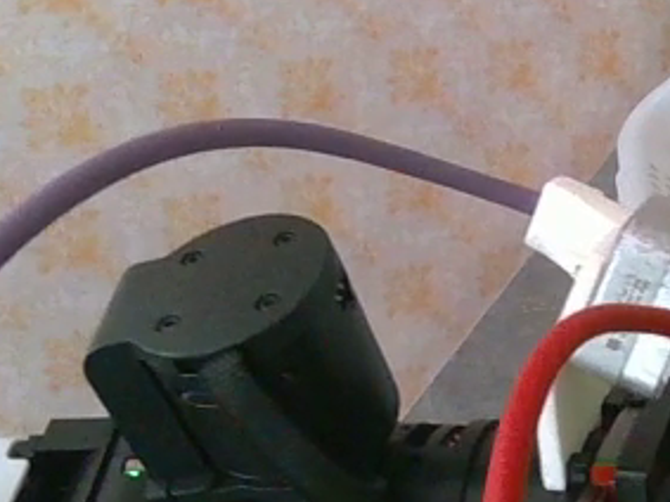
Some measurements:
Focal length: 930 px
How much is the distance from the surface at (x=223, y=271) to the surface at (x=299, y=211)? 0.549 meters
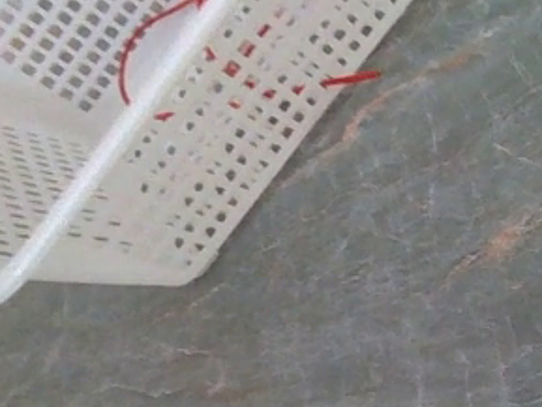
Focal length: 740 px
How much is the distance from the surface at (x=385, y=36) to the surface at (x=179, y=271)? 0.158 meters
